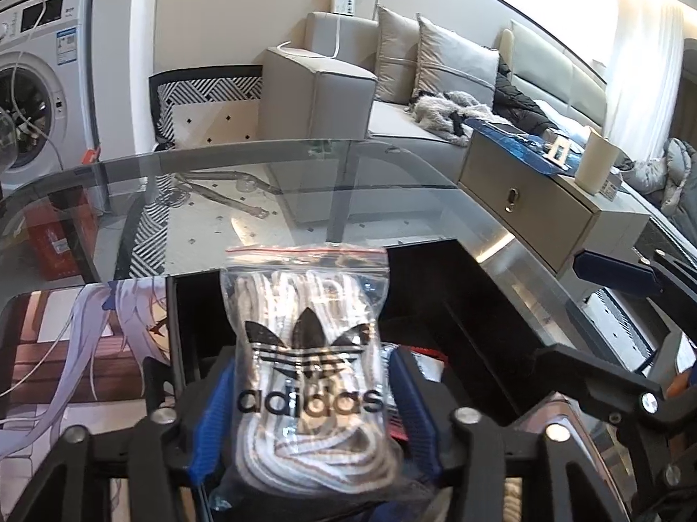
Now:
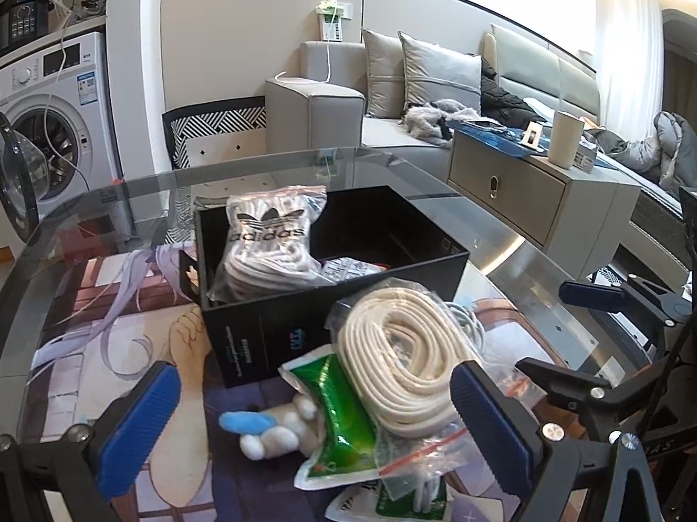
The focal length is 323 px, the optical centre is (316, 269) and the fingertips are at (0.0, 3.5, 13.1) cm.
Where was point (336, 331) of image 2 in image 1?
out of view
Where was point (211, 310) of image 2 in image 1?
out of view
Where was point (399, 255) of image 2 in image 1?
[456, 339]
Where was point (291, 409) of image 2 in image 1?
out of view
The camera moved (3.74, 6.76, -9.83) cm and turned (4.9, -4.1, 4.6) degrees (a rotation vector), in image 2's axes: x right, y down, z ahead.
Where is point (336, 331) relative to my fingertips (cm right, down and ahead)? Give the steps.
Match in image 1: out of view, so can't triangulate
Depth ~ 17.3 cm
Right of the camera = (x - centre x) * depth / focal length = (336 - 316) * 17.3 / 323 = 1.1 cm
Down from the camera = (y - centre y) * depth / focal length = (331 - 269) * 17.3 / 323 = 3.3 cm
From the fingertips = (right, down, depth) - fingertips = (1.1, 3.3, 17.3) - (0.0, 3.5, 13.1) = (1.1, -0.2, 4.2) cm
Between the fingers? no
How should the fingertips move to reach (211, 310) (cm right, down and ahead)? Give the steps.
Match in image 1: out of view, so can't triangulate
Depth ~ 15.8 cm
Right of the camera ~ -5.3 cm
Down from the camera ~ 2.1 cm
From the fingertips = (right, down, depth) - fingertips = (-5.3, 2.1, 15.8) - (0.0, 3.5, 13.1) = (-5.3, -1.4, 2.7) cm
Between the fingers? no
